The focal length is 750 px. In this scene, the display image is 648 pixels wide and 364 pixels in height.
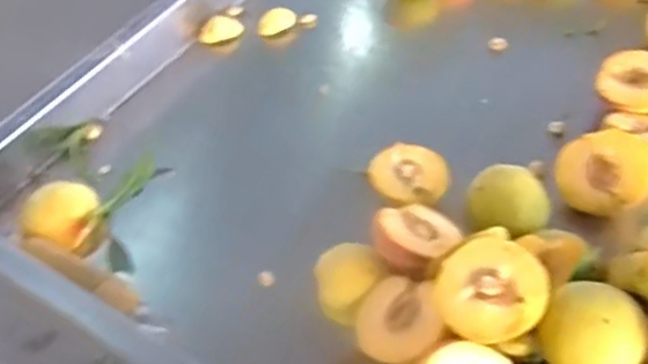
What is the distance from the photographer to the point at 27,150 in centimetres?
67.2

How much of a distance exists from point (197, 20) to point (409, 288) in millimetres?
413

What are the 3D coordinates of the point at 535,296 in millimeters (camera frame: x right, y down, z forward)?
(130, 70, 462)

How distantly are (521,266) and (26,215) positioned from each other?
39.2cm

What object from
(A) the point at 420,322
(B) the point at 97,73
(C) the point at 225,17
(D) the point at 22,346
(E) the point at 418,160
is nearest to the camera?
(A) the point at 420,322

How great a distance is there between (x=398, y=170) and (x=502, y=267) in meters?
0.148

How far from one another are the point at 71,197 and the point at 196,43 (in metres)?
0.234

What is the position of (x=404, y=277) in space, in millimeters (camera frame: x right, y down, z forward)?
(56, 67, 526)

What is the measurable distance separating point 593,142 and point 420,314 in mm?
200

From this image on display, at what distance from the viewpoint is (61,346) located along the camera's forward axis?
3.455 feet

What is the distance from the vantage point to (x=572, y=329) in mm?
462

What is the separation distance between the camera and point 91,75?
702mm

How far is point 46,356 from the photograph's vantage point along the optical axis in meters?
1.054

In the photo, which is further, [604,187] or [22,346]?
[22,346]

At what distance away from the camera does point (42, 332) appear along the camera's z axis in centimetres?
105.9

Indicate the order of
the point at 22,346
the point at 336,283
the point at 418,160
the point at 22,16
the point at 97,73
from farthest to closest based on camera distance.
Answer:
the point at 22,16 → the point at 22,346 → the point at 97,73 → the point at 418,160 → the point at 336,283

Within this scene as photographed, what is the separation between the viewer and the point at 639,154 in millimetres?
564

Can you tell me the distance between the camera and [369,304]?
20.67 inches

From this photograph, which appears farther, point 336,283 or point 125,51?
point 125,51

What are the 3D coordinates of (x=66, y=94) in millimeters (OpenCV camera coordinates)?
(-234, -80, 686)

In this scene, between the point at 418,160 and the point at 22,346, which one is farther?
the point at 22,346

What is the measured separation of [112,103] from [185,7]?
0.422 ft

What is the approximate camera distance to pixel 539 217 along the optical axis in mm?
562
